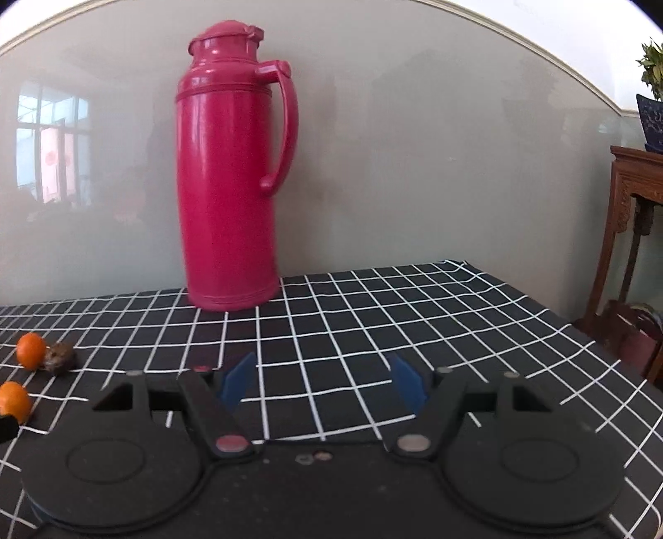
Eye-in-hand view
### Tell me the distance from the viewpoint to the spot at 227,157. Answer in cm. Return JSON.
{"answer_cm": 33.1}

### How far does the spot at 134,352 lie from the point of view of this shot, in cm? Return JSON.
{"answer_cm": 28.8}

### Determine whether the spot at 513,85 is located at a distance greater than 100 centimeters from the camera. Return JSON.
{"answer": false}

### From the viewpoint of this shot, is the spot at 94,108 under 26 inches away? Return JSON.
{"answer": true}

